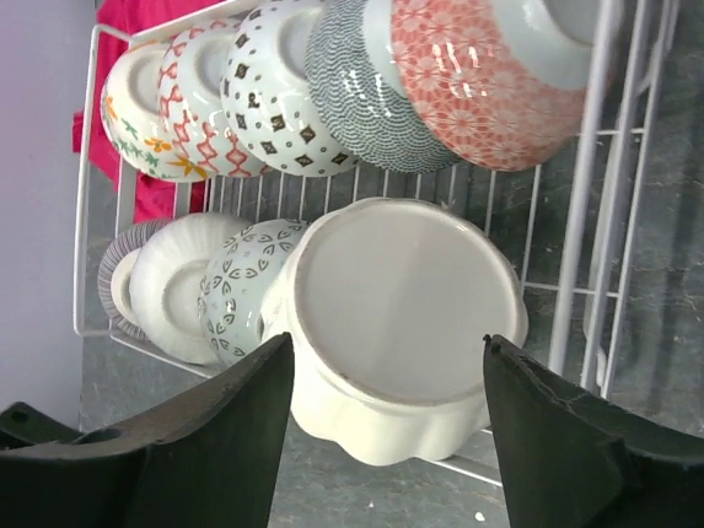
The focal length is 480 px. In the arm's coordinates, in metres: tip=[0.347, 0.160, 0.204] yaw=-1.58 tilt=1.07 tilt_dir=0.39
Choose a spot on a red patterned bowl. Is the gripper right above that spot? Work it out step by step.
Red patterned bowl: at (495, 70)
Spot straight below the gripper: (561, 334)
Gap right in the picture: about 0.014 m (measured in the arm's xy plane; from this camera angle, the point appears left of the landing spot)
Gap up in the picture: about 0.111 m
Picture right, in the arm's axes = (cos(yaw), sin(yaw)) = (cos(-1.58), sin(-1.58)) = (-0.009, -1.000)
Picture up, in the arm's axes = (-sin(yaw), cos(yaw)) = (1.000, -0.009)
Move = gap right * picture right + gap up * picture up = 0.014 * (-0.009, -1.000) + 0.111 * (1.000, -0.009) = (0.111, -0.015) m
Goal = tip + move = (0.347, 0.160) + (0.111, -0.015) = (0.458, 0.145) m
Length of the move = sqrt(0.111^2 + (-0.015)^2) = 0.112 m
Lined up (within 0.02 m)? 0.112 >= 0.02, so no
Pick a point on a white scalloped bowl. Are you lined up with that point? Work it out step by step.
White scalloped bowl: at (372, 295)
Spot straight below the gripper: (561, 334)
Gap right in the picture: about -0.049 m
Gap up in the picture: about 0.022 m
Picture right, in the arm's axes = (cos(yaw), sin(yaw)) = (cos(-1.58), sin(-1.58)) = (-0.009, -1.000)
Picture up, in the arm's axes = (-sin(yaw), cos(yaw)) = (1.000, -0.009)
Move = gap right * picture right + gap up * picture up = -0.049 * (-0.009, -1.000) + 0.022 * (1.000, -0.009) = (0.022, 0.049) m
Goal = tip + move = (0.347, 0.160) + (0.022, 0.049) = (0.369, 0.209) m
Length of the move = sqrt(0.022^2 + 0.049^2) = 0.054 m
Lined up (within 0.02 m)? 0.054 >= 0.02, so no
